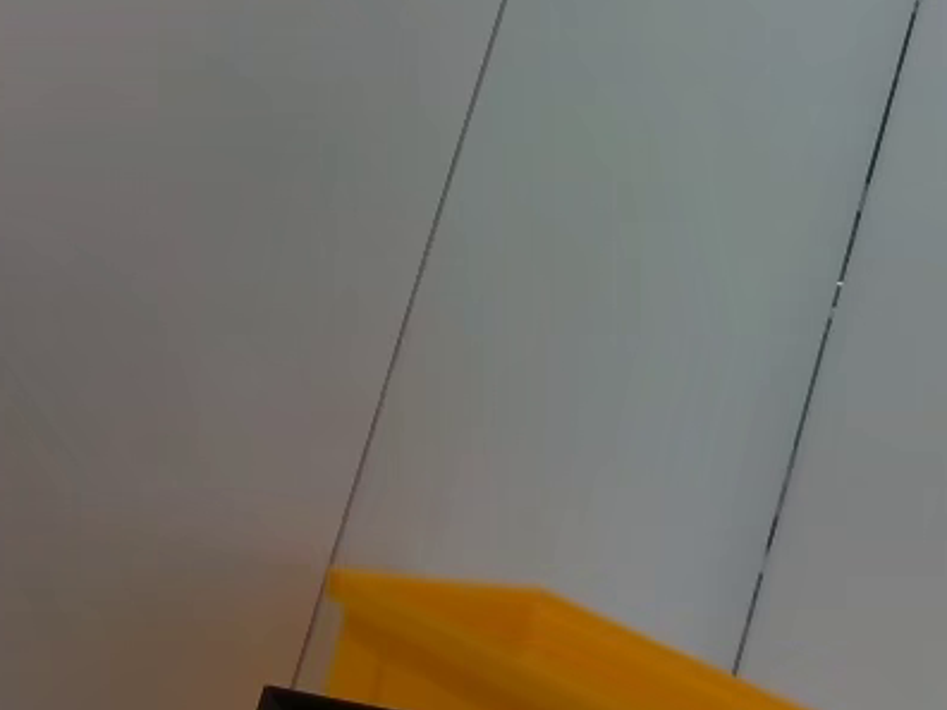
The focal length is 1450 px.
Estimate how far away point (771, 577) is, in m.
0.93
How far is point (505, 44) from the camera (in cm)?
67.5
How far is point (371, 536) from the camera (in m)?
0.65
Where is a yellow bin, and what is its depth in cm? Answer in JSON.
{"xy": [429, 646], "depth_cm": 51.1}
